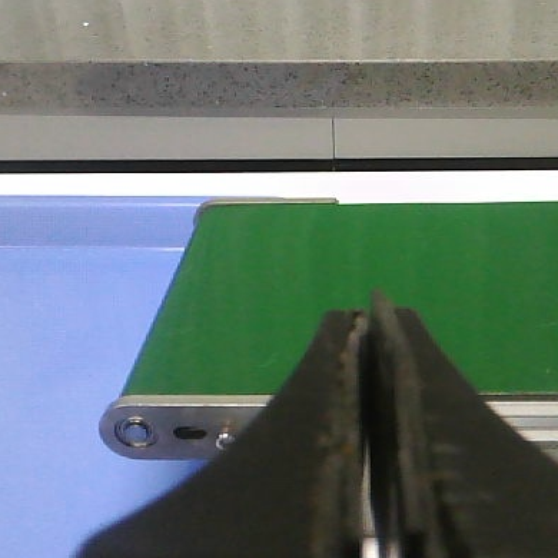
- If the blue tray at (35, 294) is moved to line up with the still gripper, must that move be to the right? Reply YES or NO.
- YES.
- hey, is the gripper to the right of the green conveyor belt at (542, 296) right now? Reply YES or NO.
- NO.
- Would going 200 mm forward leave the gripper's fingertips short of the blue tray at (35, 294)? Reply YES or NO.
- YES.
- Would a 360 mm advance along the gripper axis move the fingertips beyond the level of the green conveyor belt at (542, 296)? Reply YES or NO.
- YES.
